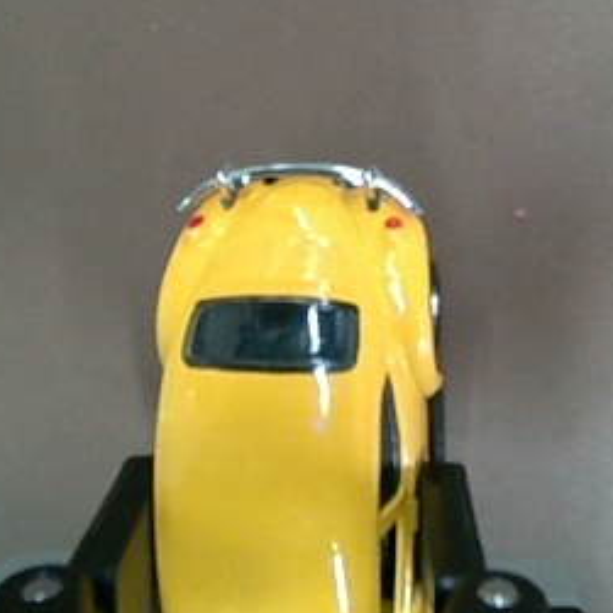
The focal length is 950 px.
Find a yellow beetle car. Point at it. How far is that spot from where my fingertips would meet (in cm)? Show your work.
Where the fingertips would meet: at (300, 516), depth: about 16.4 cm
Yellow beetle car: at (299, 291), depth: about 14.1 cm
Ahead = object depth - fingertip depth = 14.1 - 16.4 = -2.3 cm
Right of the fingertips: about 0.1 cm
Down from the fingertips: about -4.2 cm
Straight-line distance = sqrt(ahead^2 + right^2 + down^2) = sqrt((-2.3)^2 + 0.1^2 + (-4.2)^2) = 4.8 cm
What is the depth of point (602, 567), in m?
0.171
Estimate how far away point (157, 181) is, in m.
0.177
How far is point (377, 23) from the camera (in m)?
0.167
